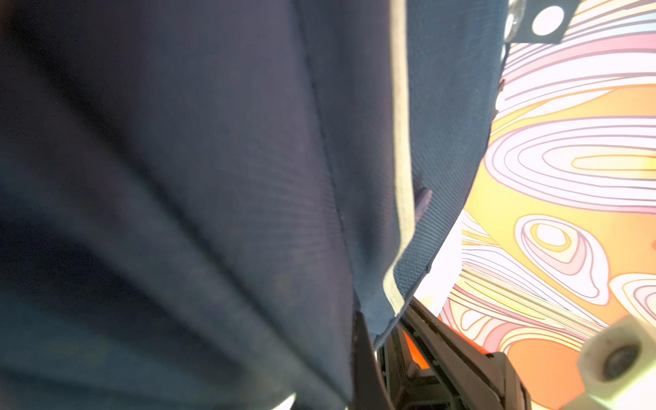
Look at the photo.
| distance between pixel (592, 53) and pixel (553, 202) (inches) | 10.7 |
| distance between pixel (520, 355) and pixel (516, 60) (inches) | 26.9 |
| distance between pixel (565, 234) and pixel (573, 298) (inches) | 8.8 |
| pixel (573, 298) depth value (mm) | 595 |
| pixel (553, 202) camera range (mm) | 477 |
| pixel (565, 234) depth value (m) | 0.504 |
